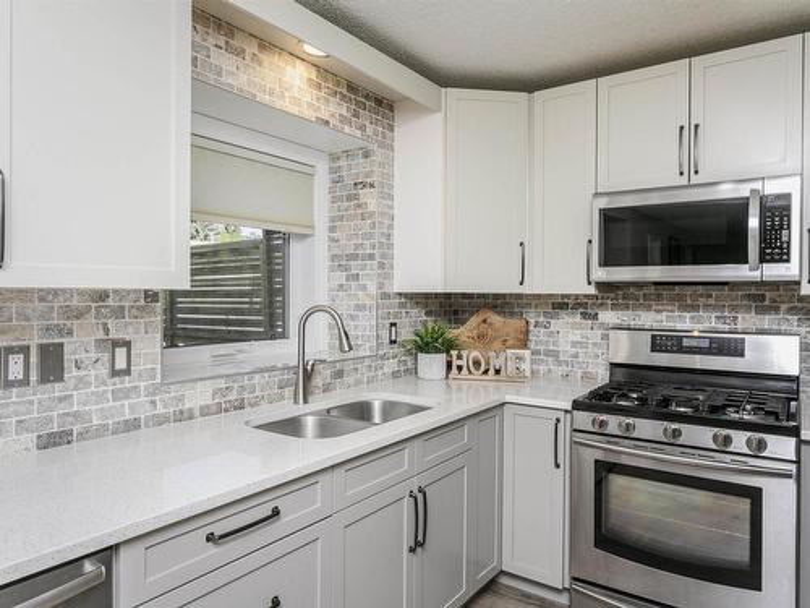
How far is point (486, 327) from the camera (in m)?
2.91
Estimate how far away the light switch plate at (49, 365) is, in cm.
153.9
